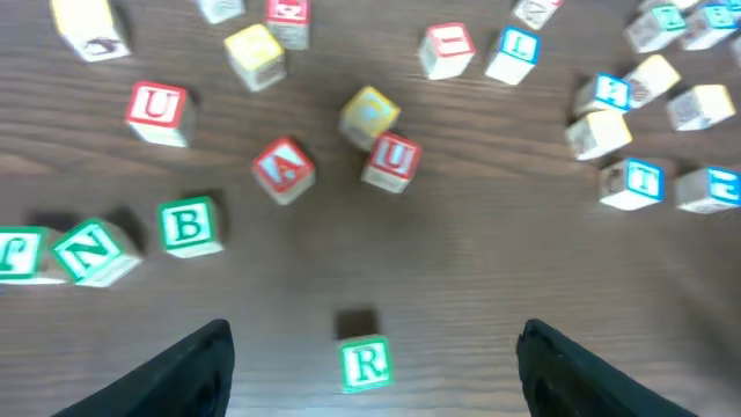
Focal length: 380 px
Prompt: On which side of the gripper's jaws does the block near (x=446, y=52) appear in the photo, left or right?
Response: right

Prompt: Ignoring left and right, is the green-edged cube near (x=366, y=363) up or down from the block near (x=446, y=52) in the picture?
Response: down

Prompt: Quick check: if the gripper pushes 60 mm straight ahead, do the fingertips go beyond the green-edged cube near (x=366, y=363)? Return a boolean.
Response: False

